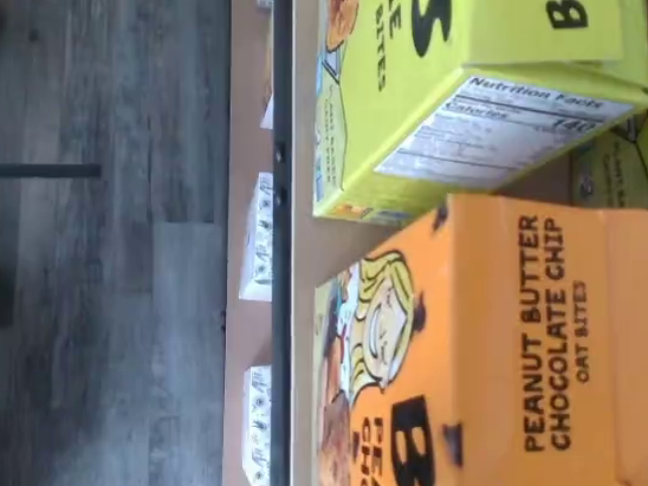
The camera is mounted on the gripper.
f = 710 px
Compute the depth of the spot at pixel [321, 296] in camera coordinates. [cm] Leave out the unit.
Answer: 27.3
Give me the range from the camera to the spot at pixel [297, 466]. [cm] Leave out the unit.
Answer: 27.3
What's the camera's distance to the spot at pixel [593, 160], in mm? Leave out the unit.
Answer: 299
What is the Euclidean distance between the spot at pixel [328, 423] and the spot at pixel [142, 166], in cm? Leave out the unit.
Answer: 83.8
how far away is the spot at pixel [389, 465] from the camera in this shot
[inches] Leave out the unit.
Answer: 6.5
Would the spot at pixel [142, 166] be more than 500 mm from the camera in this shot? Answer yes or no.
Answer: yes
